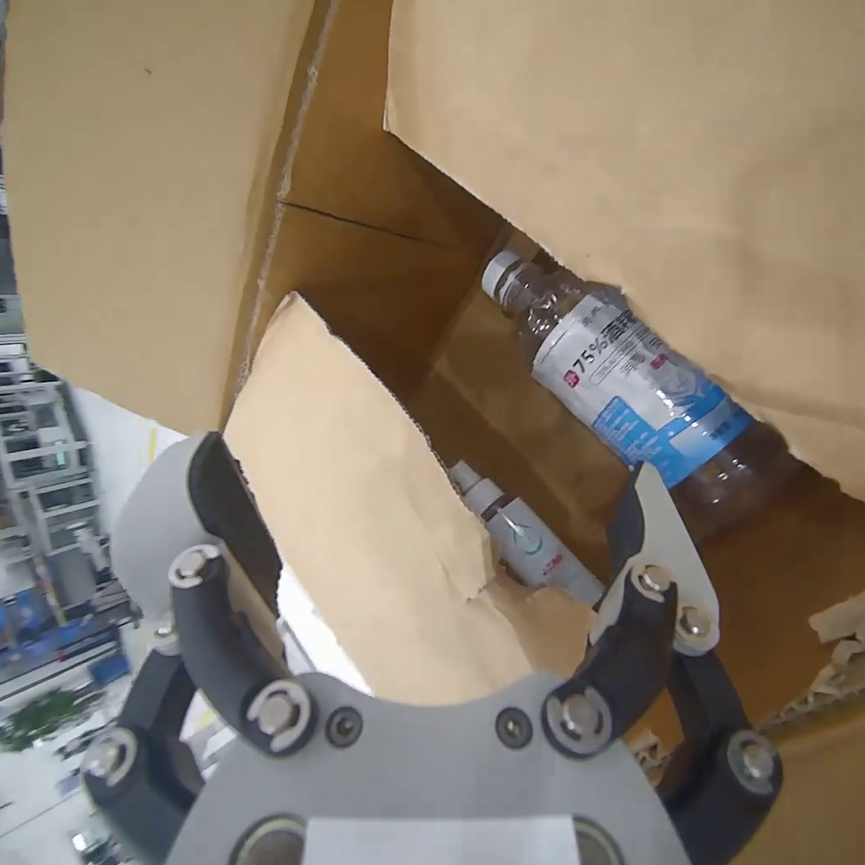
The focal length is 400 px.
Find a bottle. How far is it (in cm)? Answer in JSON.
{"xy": [643, 396], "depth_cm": 17.5}
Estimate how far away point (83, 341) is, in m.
0.208
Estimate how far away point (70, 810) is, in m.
4.622
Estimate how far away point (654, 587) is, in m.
0.081
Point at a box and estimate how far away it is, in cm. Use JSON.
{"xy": [223, 166], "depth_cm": 15.2}
